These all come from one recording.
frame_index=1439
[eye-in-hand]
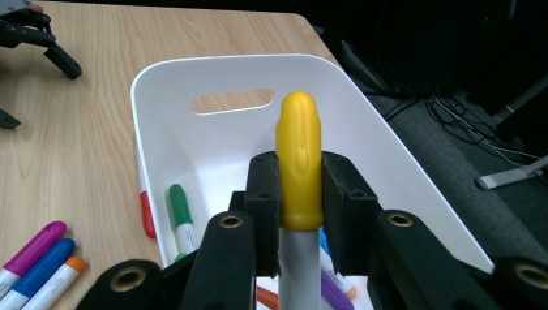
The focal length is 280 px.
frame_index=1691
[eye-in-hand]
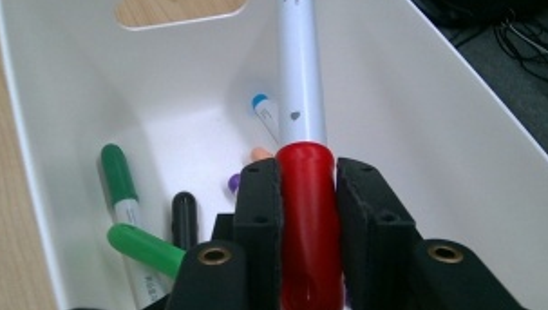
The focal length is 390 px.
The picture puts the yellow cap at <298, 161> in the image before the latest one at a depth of 10 centimeters.
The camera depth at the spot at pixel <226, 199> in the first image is 31 centimeters.
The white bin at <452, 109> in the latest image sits 20 centimeters from the camera.
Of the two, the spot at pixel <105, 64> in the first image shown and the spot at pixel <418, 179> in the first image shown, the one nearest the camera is the spot at pixel <418, 179> in the first image shown.
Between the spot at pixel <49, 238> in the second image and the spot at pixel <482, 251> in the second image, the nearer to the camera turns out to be the spot at pixel <49, 238> in the second image.
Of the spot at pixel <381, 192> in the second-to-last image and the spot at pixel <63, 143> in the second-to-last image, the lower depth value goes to the spot at pixel <381, 192> in the second-to-last image.
